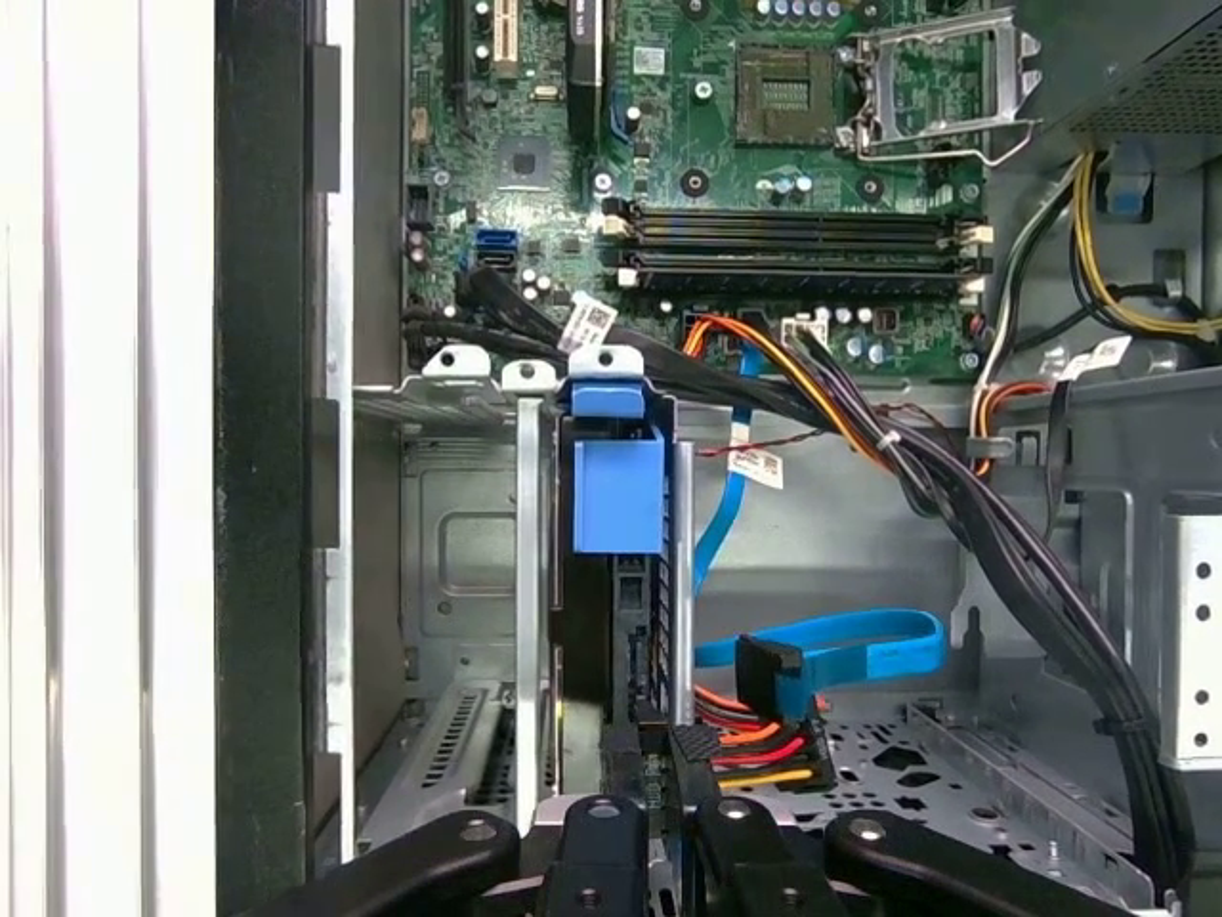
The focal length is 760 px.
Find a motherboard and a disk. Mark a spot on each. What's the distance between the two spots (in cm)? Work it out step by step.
Motherboard: pixel (762, 115), depth ~ 31.8 cm
Disk: pixel (615, 501), depth ~ 17.6 cm
Difference across the image ~ 16.9 cm
Depth difference = 31.8 - 17.6 = 14.2 cm
Distance = sqrt(difference across the image**2 + depth difference**2) = sqrt(16.9**2 + 14.2**2) = 22.1 cm
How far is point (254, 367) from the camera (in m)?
0.156
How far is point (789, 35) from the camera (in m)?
0.319
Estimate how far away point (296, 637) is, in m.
0.157
